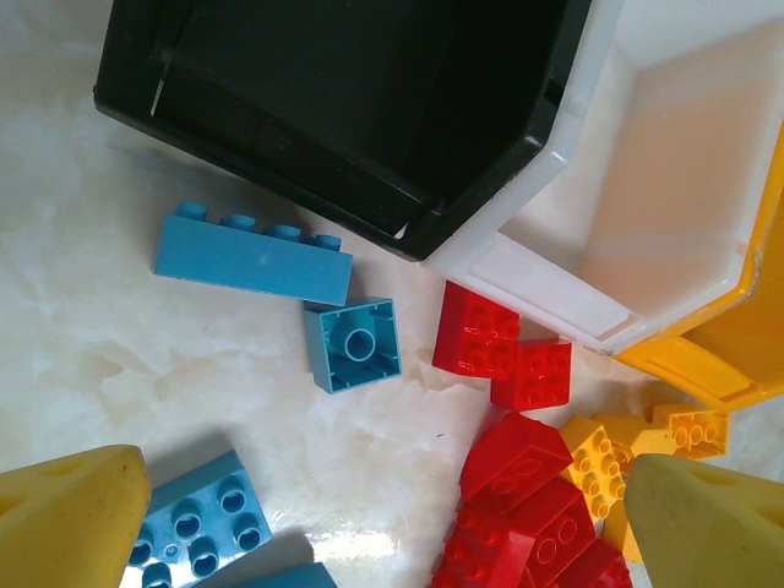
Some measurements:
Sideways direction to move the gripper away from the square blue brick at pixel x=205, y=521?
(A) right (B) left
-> A
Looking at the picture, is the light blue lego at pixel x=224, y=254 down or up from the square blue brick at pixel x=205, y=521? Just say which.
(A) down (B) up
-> B
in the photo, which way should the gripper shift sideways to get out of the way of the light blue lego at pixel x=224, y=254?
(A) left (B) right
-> B
